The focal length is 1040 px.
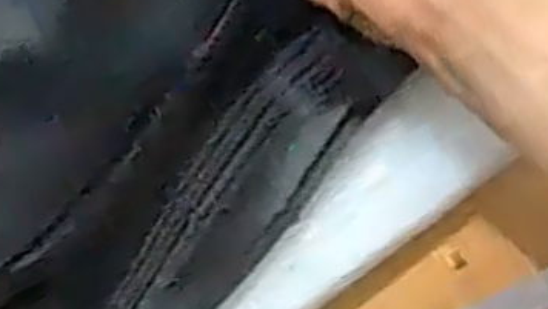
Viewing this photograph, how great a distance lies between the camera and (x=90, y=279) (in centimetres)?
41.5

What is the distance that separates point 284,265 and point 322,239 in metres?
0.020

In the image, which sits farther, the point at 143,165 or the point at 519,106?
the point at 143,165

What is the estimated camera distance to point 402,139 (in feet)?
1.500

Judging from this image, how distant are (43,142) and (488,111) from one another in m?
0.177

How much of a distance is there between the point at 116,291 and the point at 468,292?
0.543ft

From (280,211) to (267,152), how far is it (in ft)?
0.083

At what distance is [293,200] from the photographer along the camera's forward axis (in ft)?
1.453

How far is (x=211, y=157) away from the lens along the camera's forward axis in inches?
17.05

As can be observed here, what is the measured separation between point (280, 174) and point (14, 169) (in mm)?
110

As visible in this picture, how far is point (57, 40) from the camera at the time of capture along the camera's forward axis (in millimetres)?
444

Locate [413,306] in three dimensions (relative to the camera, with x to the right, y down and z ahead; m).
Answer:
(0.063, 0.069, 0.479)

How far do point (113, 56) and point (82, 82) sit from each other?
1.7 cm

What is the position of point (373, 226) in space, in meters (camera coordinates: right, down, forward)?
(0.043, 0.031, 0.450)

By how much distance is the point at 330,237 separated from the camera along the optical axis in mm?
444

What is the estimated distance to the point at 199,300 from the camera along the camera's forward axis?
1.404 feet

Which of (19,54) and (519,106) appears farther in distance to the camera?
(19,54)

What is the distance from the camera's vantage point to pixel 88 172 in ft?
1.369

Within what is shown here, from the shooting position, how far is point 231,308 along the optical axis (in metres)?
0.433

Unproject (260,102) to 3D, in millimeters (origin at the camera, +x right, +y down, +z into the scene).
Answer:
(-6, -22, 441)

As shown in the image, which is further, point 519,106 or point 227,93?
point 227,93
